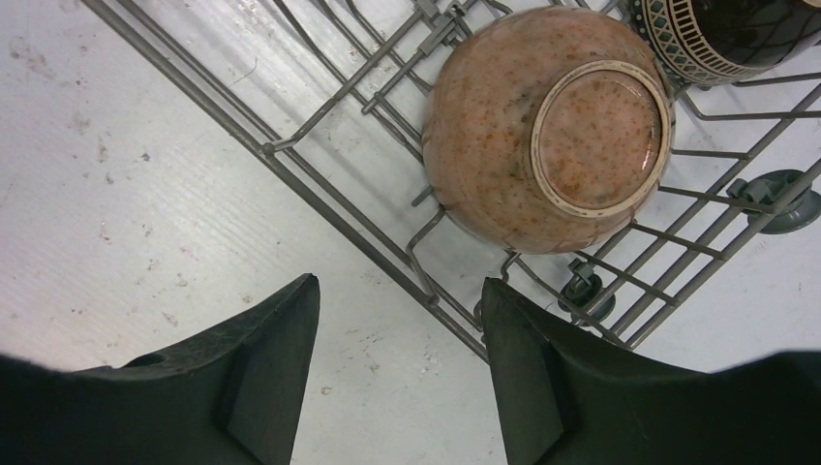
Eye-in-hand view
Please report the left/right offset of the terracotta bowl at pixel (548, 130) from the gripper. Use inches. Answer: 2.4 inches right
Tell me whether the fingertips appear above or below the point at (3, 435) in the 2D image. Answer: above
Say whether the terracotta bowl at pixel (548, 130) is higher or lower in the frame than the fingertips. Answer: higher
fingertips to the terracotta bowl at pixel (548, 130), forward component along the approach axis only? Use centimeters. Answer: approximately 6.3 centimeters
